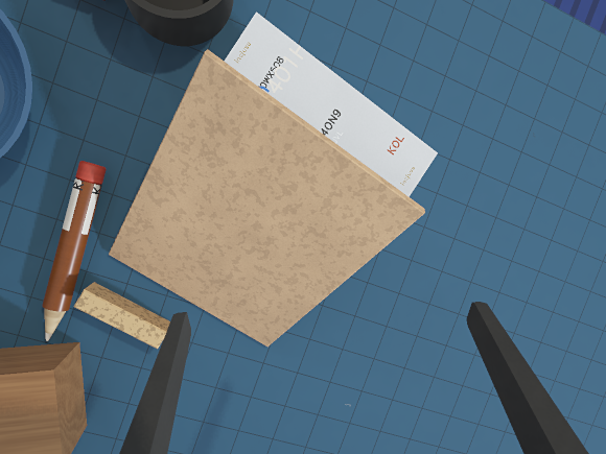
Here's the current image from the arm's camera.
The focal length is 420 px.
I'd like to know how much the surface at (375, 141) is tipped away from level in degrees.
0 degrees

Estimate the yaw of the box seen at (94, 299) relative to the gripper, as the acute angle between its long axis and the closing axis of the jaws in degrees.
34 degrees

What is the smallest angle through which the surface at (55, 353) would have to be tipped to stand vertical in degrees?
0 degrees

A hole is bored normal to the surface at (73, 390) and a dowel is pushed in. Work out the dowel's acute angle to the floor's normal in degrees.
90 degrees

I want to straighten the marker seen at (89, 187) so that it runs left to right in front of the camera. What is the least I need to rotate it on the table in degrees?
73 degrees

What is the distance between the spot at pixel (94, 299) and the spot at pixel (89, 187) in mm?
64 millimetres

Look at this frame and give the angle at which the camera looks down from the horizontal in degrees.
78 degrees

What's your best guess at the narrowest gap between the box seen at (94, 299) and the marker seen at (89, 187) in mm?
5 millimetres

